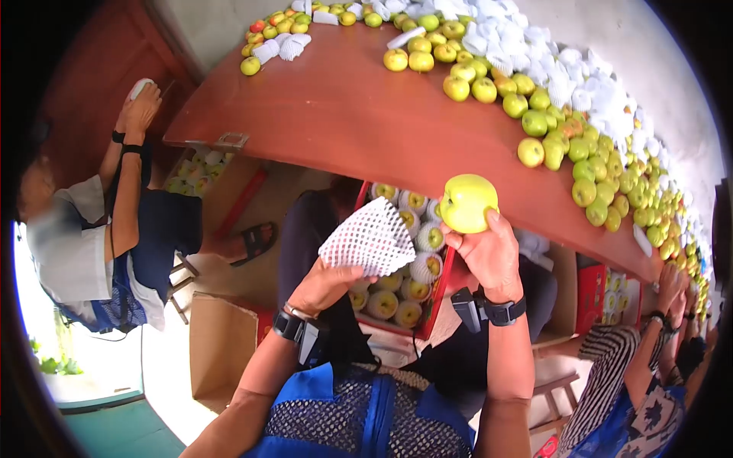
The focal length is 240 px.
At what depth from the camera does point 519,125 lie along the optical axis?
17.61 inches

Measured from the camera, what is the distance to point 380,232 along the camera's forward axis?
11.19 inches

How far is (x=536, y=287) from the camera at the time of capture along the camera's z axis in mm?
327

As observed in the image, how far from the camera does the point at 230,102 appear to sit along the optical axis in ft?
1.69

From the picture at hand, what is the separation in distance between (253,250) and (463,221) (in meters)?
0.77

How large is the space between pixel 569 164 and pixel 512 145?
6.95 inches

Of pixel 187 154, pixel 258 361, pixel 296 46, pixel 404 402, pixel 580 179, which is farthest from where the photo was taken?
pixel 187 154

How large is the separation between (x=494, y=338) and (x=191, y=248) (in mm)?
724

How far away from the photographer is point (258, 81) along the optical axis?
1.727ft

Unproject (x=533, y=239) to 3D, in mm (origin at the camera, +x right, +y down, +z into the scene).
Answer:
(536, 9, 659)

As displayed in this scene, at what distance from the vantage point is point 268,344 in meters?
0.29

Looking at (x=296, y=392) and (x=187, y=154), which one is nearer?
(x=296, y=392)

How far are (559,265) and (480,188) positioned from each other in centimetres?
59.5

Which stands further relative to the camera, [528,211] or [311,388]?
[528,211]

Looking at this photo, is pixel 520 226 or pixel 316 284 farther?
pixel 520 226

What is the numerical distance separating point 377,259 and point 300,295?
0.12m

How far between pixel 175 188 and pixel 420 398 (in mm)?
946

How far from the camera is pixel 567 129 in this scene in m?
0.40

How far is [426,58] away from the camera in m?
0.45

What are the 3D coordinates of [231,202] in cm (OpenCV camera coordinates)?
(-50.2, -12.2, 71.5)

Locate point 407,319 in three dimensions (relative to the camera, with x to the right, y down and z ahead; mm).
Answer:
(87, 217, 585)

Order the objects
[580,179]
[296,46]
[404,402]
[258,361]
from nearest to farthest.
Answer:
[404,402]
[258,361]
[580,179]
[296,46]

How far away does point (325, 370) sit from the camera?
0.27 meters
